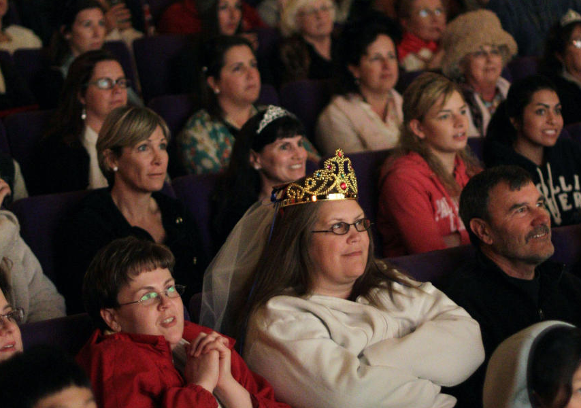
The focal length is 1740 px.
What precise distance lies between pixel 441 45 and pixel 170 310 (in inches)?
225

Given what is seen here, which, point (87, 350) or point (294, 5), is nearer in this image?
point (87, 350)

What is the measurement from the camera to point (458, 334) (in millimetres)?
4536

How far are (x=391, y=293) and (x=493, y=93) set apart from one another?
423 centimetres

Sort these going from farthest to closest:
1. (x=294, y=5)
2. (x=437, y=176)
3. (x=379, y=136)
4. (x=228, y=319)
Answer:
(x=294, y=5) > (x=379, y=136) > (x=437, y=176) > (x=228, y=319)

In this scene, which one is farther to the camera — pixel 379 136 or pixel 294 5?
pixel 294 5

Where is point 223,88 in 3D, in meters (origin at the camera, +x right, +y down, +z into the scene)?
(-0.30, -0.52, 7.90)

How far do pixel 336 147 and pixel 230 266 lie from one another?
126 inches

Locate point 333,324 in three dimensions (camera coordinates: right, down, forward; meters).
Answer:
(0.11, 0.31, 4.46)

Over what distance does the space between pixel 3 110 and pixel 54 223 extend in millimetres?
2464

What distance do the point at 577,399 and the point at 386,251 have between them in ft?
11.6

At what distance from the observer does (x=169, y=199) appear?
20.3ft

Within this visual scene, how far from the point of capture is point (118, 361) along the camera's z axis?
384cm

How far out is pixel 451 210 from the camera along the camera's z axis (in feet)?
21.1

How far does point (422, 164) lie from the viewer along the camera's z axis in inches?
258

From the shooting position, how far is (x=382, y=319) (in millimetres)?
4595

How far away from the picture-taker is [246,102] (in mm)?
7921

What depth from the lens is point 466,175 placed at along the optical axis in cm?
682

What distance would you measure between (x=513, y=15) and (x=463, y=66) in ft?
6.03

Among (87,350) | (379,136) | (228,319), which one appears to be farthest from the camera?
(379,136)

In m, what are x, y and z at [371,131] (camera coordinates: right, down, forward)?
(0.38, -0.34, 8.05)

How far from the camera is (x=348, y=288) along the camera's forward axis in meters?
4.83

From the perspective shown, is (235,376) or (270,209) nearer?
(235,376)
